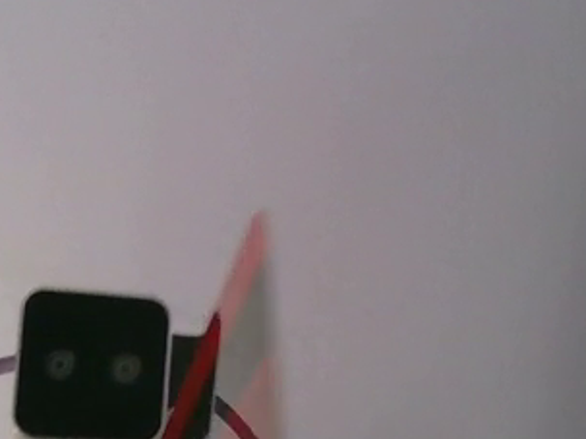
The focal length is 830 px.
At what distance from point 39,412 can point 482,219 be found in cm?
54.0

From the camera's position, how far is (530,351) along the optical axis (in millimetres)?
711

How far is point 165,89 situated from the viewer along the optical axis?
665mm

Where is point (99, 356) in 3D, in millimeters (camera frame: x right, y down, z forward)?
(-53, 37, 221)

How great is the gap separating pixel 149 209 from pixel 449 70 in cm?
26.6

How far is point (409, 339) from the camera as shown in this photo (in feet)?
2.290

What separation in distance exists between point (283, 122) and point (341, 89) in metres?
0.053

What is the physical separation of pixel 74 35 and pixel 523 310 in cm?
42.8

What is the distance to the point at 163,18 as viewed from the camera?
664mm

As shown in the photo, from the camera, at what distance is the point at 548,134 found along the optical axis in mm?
709

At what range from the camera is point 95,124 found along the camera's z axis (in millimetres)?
657

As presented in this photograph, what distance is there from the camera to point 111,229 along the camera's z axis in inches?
26.00

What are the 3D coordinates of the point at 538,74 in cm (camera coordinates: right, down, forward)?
(19.5, -11.5, 70.8)

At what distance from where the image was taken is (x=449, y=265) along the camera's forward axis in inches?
27.59

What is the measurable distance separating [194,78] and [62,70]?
0.104 m

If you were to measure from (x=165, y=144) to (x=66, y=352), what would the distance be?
0.459 m

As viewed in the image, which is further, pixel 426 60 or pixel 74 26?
pixel 426 60

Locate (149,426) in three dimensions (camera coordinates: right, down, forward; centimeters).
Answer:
(-4.0, 5.7, 22.2)

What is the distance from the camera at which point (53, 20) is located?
2.134 feet
